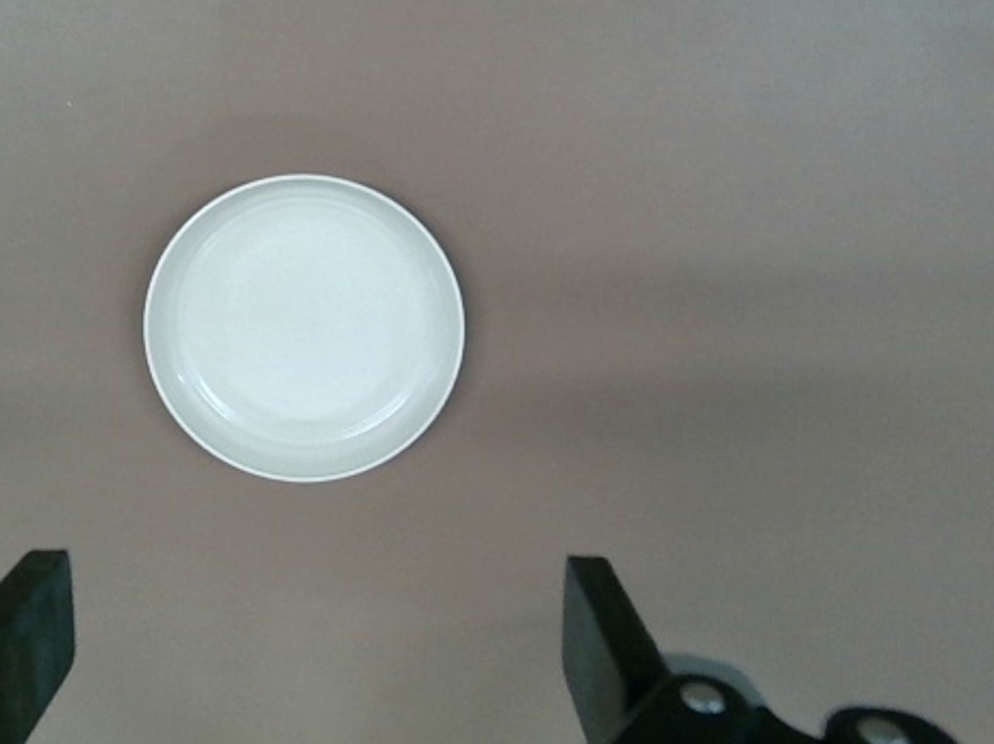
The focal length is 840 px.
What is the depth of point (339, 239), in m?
0.529
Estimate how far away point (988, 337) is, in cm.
55.9
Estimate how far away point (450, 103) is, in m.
0.519
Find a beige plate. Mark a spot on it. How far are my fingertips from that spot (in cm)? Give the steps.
Where the fingertips would meet: pixel (325, 575), depth ~ 16.4 cm
Beige plate: pixel (304, 328), depth ~ 54.1 cm
Forward = object depth - fingertip depth = 54.1 - 16.4 = 37.7 cm
Right of the fingertips ~ -3.8 cm
Down from the fingertips ~ -2.2 cm
Distance = sqrt(forward**2 + right**2 + down**2) = sqrt(37.7**2 + (-3.8)**2 + (-2.2)**2) = 38.0 cm
